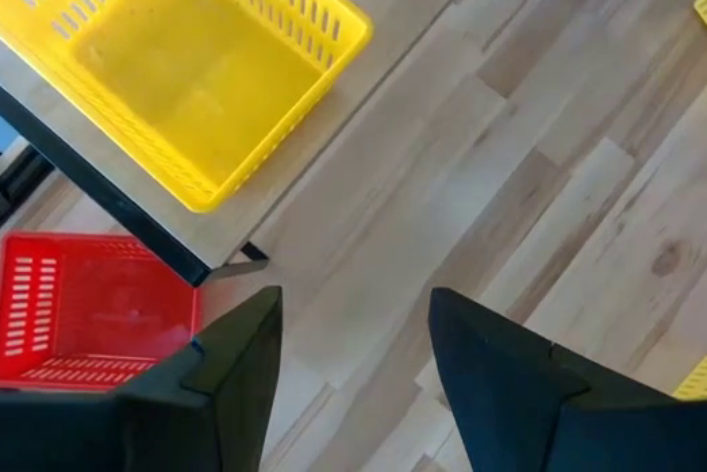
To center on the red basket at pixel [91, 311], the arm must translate left.
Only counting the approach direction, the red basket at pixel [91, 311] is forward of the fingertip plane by 9.2 inches.
